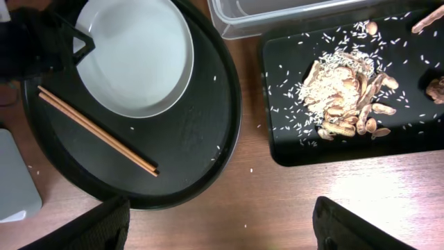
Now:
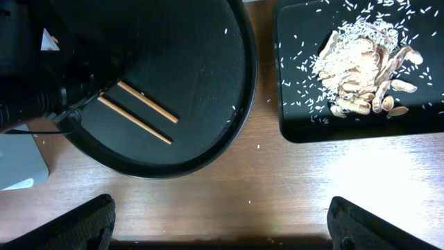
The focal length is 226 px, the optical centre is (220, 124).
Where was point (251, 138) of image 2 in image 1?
[244, 162]
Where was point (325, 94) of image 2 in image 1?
[311, 118]
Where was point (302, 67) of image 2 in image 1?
[288, 94]
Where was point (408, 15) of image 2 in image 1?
[381, 46]
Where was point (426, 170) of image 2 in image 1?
[413, 187]
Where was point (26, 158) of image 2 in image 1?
[20, 190]
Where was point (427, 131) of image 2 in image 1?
[409, 151]
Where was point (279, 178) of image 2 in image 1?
[274, 201]
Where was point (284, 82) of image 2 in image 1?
[272, 109]
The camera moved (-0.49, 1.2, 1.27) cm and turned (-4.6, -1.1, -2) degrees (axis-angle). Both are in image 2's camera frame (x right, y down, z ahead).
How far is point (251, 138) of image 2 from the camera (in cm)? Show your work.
Match in image 1: (244, 162)
Lens distortion: small
Without the rotation = (244, 162) rotated by (4.6, 1.1, 2) degrees = (247, 144)
Disparity in y = 144 - 138 = 6 px, too small to triangulate
Estimated depth ≈ 36.1 cm
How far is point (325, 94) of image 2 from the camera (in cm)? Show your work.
Match in image 1: (311, 118)
Lens distortion: small
Without the rotation = (311, 118) rotated by (4.6, 1.1, 2) degrees = (317, 103)
Disparity in y = 103 - 94 = 9 px, too small to triangulate
Estimated depth ≈ 31.7 cm
